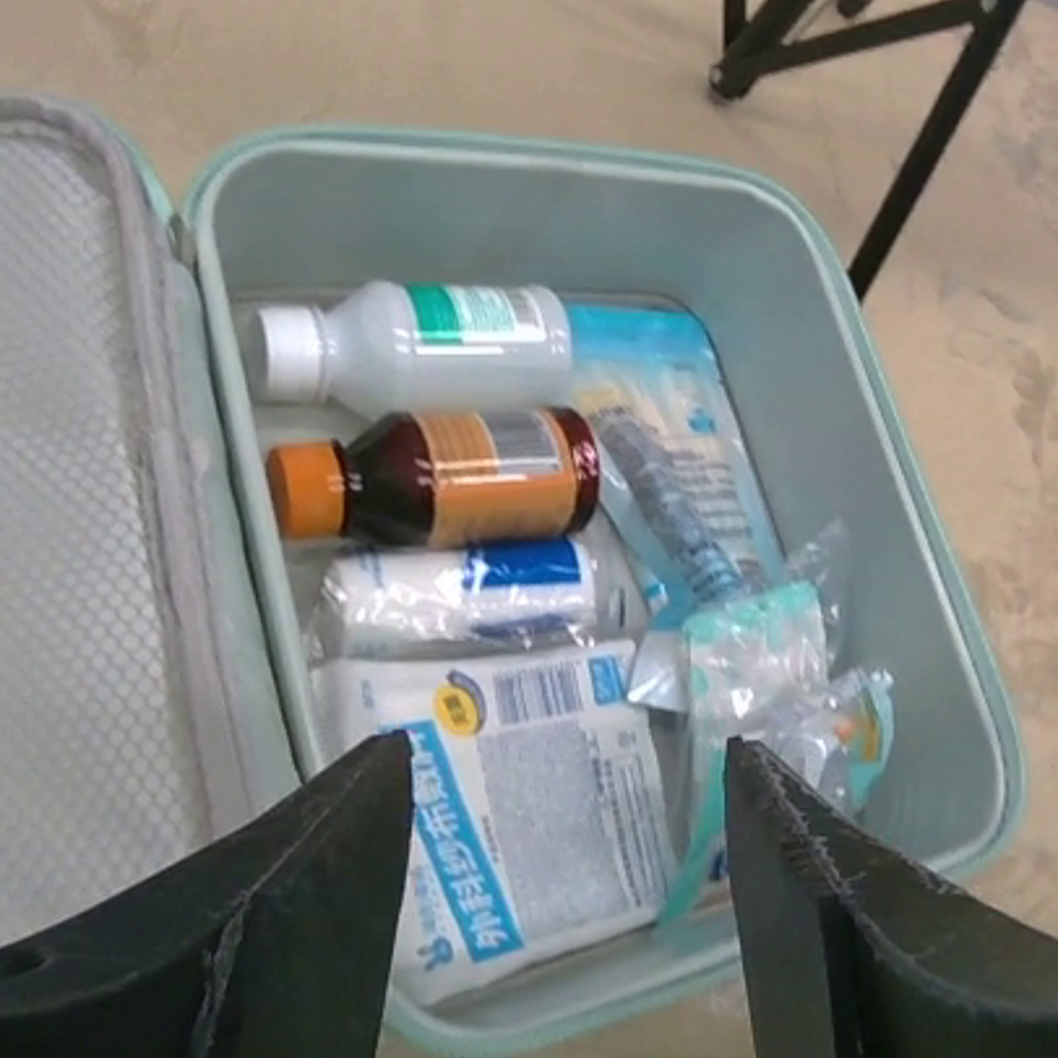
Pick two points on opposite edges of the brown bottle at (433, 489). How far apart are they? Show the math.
True span ~ 4.1 cm
Opposite edges: (430, 416), (437, 549)
Span in the image = sqrt((437 - 430)**2 + (549 - 416)**2) = 133 px
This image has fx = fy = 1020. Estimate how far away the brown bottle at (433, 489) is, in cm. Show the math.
Distance = focal length * true span / span in the image = 1020 * 4.1 / 133 = 31.4 cm
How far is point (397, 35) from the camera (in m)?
0.417
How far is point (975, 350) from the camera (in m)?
0.529
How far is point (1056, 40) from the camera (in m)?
0.687
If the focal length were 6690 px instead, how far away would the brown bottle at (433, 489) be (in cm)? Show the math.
Distance = focal length * true span / span in the image = 6690 * 4.1 / 133 = 206.2 cm
